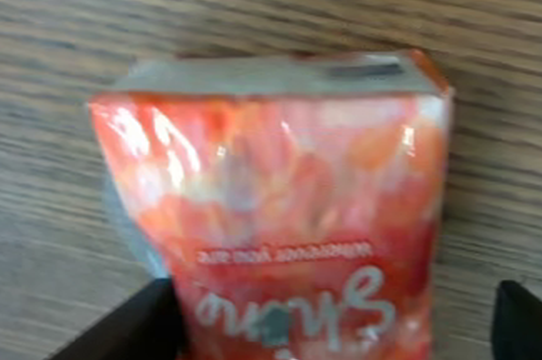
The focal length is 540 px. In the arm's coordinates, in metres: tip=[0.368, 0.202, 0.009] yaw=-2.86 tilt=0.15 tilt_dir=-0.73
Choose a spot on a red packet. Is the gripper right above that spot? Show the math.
Red packet: at (277, 152)
Spot straight below the gripper: (335, 305)
Gap right in the picture: about -0.007 m
Gap up in the picture: about 0.032 m
Picture right, in the arm's axes = (cos(yaw), sin(yaw)) = (cos(-2.86), sin(-2.86)) = (-0.961, -0.278)
Picture up, in the arm's axes = (-sin(yaw), cos(yaw)) = (0.278, -0.961)
Move = gap right * picture right + gap up * picture up = -0.007 * (-0.961, -0.278) + 0.032 * (0.278, -0.961) = (0.016, -0.029) m
New position = tip + move = (0.368, 0.202) + (0.016, -0.029) = (0.384, 0.173) m
Length of the move = sqrt(0.016^2 + (-0.029)^2) = 0.033 m
Lined up (within 0.02 m)? 0.033 >= 0.02, so no
